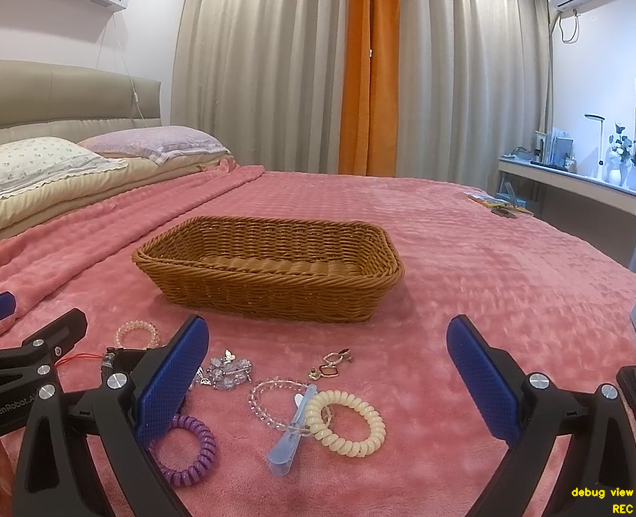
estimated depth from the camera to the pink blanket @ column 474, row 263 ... 42.9 cm.
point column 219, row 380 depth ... 20.7 cm.
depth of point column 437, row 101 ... 180.1 cm.
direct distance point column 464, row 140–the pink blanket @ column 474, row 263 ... 184.9 cm.
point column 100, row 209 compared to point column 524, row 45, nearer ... Point column 100, row 209.
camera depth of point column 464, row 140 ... 183.8 cm.
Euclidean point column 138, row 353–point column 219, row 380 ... 7.0 cm.
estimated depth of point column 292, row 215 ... 66.7 cm.
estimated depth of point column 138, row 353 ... 19.6 cm.
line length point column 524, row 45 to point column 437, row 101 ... 106.9 cm.
